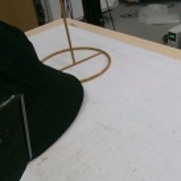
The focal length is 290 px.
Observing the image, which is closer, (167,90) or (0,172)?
(0,172)

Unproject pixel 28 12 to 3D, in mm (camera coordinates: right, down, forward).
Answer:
(-434, -558, 2135)

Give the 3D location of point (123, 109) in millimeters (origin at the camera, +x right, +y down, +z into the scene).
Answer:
(56, 31, 473)

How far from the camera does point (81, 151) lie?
1.340 ft

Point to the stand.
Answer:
(62, 3)

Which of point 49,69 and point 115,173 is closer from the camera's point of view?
point 115,173

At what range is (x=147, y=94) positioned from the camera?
49.5 cm

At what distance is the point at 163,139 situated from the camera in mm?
398

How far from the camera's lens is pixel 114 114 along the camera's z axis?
1.520ft

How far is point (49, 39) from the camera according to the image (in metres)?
0.767

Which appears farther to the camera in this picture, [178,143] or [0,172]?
[178,143]

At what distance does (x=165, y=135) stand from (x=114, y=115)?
0.094 m

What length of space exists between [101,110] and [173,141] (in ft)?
0.449

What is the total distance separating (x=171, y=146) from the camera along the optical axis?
15.17 inches

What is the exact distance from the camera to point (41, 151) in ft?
1.370

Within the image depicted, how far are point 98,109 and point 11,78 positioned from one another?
0.474ft

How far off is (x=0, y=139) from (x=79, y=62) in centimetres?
56.2

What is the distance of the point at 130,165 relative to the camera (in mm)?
370
